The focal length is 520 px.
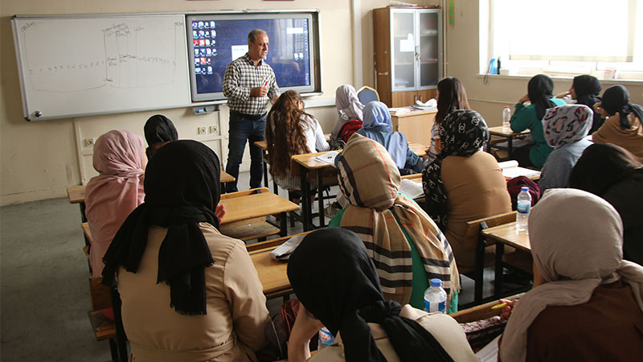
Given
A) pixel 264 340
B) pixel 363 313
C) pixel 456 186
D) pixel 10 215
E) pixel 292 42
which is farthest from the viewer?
pixel 292 42

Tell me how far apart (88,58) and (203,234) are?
17.2 feet

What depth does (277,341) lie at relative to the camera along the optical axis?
5.77 feet

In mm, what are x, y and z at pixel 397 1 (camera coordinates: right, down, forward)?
(1167, -2760, 7949)

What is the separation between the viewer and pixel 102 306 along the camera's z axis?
2418 mm

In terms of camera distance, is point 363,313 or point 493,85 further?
point 493,85

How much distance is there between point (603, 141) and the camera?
4176 mm

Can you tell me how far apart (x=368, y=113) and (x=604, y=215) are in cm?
296

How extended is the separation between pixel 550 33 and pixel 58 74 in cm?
619

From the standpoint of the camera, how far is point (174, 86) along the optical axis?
6551 millimetres

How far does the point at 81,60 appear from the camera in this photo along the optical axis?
19.8ft

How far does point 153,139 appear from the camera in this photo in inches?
146

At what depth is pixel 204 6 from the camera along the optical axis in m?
6.60

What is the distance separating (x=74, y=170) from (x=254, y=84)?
8.33 feet

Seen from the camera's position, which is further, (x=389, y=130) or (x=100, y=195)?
(x=389, y=130)

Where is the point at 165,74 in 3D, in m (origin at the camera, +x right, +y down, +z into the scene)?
(-1.94, -1.33, 6.46)

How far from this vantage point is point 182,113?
6750 mm

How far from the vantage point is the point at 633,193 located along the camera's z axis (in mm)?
2158

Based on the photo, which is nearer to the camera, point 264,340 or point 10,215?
point 264,340

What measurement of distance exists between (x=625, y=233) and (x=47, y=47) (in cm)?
596

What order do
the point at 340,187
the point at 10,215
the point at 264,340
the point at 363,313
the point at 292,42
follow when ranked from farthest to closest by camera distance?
1. the point at 292,42
2. the point at 10,215
3. the point at 340,187
4. the point at 264,340
5. the point at 363,313

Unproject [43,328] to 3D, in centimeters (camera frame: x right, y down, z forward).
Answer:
(-177, 94, 330)

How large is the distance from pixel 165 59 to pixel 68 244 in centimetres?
270
